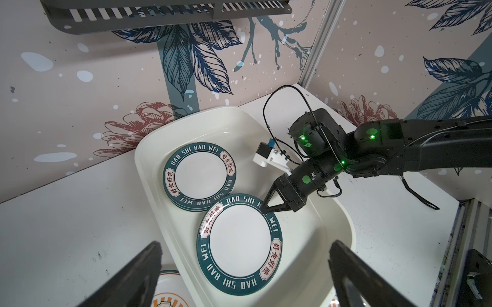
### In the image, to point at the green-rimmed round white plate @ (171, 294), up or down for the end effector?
Down

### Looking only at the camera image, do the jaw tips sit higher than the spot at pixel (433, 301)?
Yes

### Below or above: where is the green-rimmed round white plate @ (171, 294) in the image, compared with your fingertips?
Below

